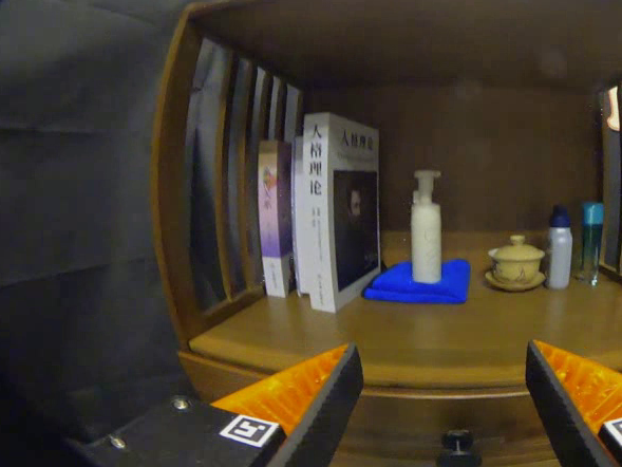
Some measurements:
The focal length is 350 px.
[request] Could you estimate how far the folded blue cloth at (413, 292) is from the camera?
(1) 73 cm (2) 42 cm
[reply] 2
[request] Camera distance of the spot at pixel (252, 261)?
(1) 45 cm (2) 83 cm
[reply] 1
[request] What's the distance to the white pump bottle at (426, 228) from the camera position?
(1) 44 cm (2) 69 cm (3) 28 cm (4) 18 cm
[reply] 1
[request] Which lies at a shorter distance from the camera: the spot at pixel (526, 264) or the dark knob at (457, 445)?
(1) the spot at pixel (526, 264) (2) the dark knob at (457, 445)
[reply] 2
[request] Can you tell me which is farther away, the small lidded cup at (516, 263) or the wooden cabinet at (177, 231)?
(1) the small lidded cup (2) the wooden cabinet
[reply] 1
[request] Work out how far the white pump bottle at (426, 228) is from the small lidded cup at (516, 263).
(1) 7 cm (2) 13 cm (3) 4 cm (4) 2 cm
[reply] 2
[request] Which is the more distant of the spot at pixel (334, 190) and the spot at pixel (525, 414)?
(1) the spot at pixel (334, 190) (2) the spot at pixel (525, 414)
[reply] 1
